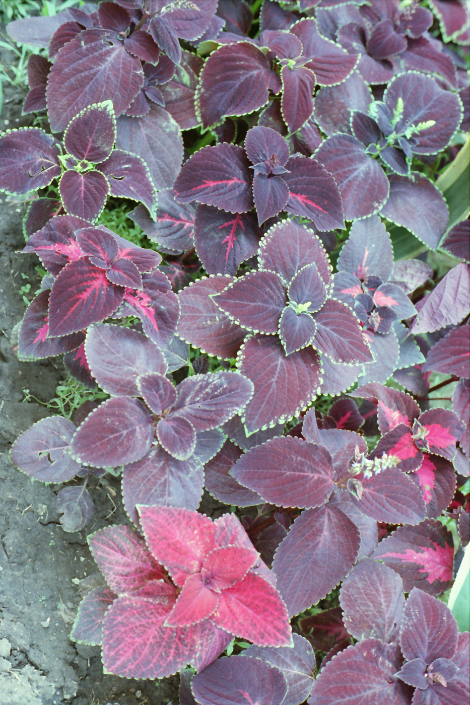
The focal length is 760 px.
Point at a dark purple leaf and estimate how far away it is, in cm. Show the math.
Position in the image: (315, 557)
Edge pixels: (288, 611), (340, 512)
Size in the image = sqrt((340 - 288)^2 + (611 - 512)^2) = 112 px
Real size: about 10.0 cm
Distance = focal length * real size / size in the image = 760 * 10.0 / 112 = 67.9 cm
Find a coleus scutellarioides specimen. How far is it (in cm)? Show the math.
Position in the image: (178, 593)
Edge pixels: (80, 606), (273, 583)
Size in the image = sqrt((273 - 80)^2 + (606 - 583)^2) = 194 px
Real size: about 16.1 cm
Distance = focal length * real size / size in the image = 760 * 16.1 / 194 = 63.1 cm
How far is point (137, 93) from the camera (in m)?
0.778
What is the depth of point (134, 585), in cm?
65.9
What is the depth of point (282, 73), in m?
0.801
